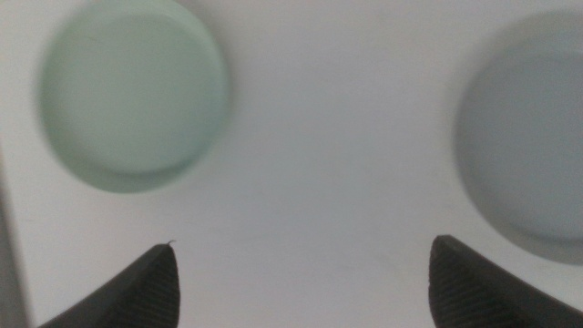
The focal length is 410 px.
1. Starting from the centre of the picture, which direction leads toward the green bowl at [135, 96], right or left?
Left
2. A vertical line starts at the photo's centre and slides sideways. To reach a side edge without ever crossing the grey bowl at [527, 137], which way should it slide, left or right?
Left
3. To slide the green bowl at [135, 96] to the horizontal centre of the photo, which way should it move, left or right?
Right
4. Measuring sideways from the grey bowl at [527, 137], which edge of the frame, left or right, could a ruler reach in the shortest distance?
Right
